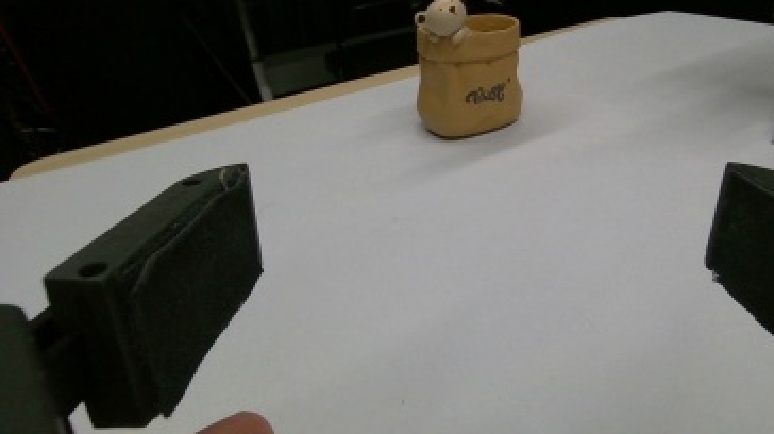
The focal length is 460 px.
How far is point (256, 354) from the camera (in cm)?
19.3
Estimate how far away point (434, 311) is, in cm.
20.7
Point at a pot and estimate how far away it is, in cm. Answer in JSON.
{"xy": [470, 77], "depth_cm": 33.2}
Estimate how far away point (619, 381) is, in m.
0.169
